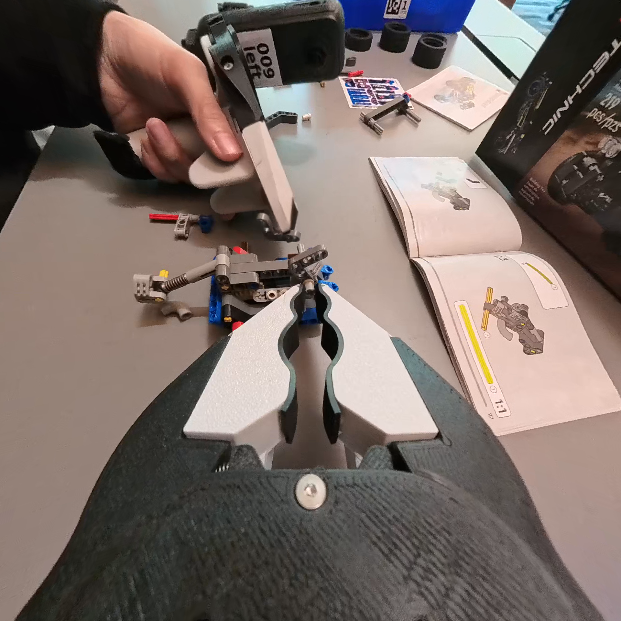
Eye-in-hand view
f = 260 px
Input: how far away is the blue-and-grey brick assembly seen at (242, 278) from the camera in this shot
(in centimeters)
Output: Approx. 15.0 centimeters.
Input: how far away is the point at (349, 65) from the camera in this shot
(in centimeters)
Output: Approx. 37.1 centimeters.
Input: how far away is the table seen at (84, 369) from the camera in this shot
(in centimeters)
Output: Approx. 15.4 centimeters.
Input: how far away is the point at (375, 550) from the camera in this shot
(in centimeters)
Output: Approx. 4.3 centimeters.
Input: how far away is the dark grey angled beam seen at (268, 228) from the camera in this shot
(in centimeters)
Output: Approx. 16.3 centimeters.
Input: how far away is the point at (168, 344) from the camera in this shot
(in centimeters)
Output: Approx. 16.5 centimeters.
